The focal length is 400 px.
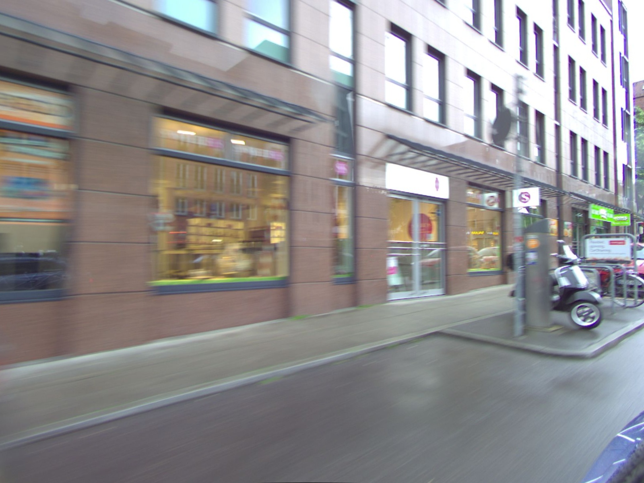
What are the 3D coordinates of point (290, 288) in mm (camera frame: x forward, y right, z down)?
(7484, -602, 846)

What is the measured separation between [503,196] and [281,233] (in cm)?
903

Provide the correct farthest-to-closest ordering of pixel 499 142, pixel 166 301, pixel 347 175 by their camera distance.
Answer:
pixel 499 142 → pixel 347 175 → pixel 166 301

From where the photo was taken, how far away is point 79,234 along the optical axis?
16.8ft

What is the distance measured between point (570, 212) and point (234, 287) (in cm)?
1613

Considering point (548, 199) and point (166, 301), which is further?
point (548, 199)

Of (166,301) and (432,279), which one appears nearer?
(166,301)

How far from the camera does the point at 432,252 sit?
1148 centimetres

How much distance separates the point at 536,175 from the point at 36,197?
15505mm

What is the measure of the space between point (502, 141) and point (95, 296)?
12935 millimetres

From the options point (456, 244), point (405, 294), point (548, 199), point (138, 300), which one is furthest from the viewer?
point (548, 199)

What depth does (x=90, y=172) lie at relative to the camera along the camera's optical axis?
5.17 m

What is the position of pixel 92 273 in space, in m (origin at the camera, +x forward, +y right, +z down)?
(5.19, -3.03, 0.40)

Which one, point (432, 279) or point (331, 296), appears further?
point (432, 279)

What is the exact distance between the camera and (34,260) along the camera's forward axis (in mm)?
4880

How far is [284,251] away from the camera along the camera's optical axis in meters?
7.70

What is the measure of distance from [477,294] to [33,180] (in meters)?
10.0

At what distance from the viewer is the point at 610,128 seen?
21.8 m

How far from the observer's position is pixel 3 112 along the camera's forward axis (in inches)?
185

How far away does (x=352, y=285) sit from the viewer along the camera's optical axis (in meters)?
8.60

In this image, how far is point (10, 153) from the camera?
4782 mm

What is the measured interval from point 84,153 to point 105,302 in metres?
1.91

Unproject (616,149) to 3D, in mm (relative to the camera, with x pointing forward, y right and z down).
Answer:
(22531, 16236, -4906)
